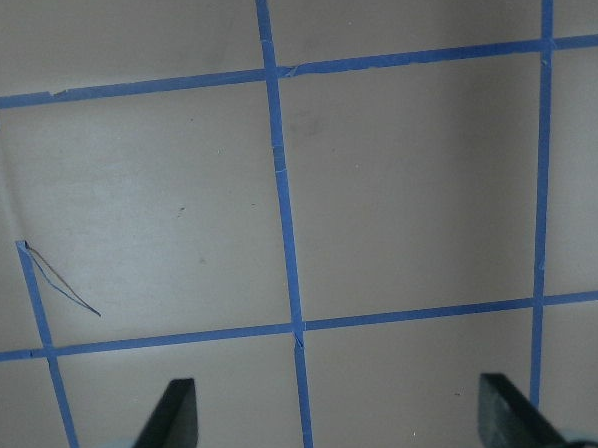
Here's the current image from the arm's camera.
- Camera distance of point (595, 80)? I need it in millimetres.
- 405 mm.
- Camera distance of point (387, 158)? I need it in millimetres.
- 419 mm.
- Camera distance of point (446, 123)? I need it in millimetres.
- 412 mm.
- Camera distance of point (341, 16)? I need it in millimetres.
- 387 mm.
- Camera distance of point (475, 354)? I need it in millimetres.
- 473 mm.
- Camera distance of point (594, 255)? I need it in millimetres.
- 448 mm.
